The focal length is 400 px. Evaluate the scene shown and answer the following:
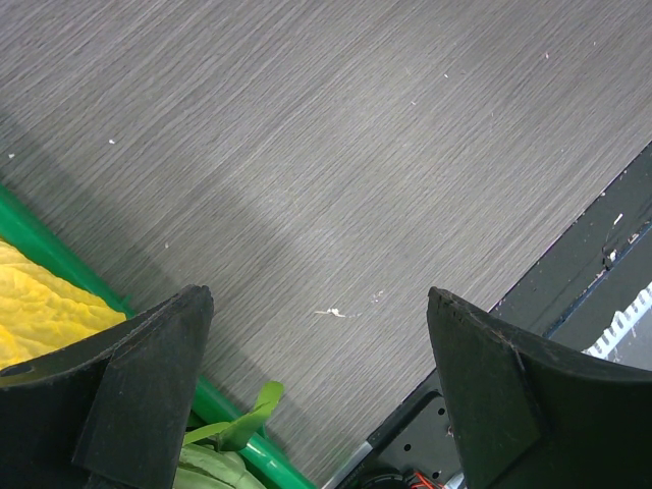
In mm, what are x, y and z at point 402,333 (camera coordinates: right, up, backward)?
(61, -69, -319)

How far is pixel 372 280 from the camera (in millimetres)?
307

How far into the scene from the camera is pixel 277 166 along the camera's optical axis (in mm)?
278

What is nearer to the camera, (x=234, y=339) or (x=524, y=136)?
(x=234, y=339)

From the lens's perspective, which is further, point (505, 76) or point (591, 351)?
point (591, 351)

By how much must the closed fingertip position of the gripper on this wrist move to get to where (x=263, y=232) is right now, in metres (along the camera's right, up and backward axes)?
(-0.041, 0.028, -0.132)

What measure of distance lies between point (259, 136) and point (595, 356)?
363 millimetres

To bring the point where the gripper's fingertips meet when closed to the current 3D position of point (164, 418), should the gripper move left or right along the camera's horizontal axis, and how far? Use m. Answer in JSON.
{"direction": "left", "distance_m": 0.040}

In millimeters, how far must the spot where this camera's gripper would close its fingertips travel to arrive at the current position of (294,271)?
142

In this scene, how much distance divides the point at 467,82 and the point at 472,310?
25.2cm

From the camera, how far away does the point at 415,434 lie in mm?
328

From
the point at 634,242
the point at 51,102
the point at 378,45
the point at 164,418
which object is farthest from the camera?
the point at 634,242

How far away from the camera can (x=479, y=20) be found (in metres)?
0.305

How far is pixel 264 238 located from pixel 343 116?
0.104 metres

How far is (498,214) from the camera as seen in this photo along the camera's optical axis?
1.082 feet

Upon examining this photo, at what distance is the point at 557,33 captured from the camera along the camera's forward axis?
0.324m

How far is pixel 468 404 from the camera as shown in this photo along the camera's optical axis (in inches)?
4.25

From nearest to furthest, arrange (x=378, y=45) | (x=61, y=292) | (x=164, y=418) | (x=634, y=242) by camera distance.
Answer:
(x=164, y=418), (x=61, y=292), (x=378, y=45), (x=634, y=242)

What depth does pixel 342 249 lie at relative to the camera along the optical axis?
29.8 cm

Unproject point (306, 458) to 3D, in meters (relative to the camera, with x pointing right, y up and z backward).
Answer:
(-0.016, -0.166, -0.310)

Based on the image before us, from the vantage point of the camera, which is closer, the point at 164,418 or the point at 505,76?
the point at 164,418

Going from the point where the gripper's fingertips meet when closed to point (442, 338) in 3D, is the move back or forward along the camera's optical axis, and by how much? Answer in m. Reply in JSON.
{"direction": "back", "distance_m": 0.020}

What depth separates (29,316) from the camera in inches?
6.45

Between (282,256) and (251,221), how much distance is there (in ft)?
0.109

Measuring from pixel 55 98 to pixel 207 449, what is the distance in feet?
0.734

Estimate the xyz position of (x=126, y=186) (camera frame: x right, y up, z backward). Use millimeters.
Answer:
(-128, 38, -255)

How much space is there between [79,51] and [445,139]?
0.254m
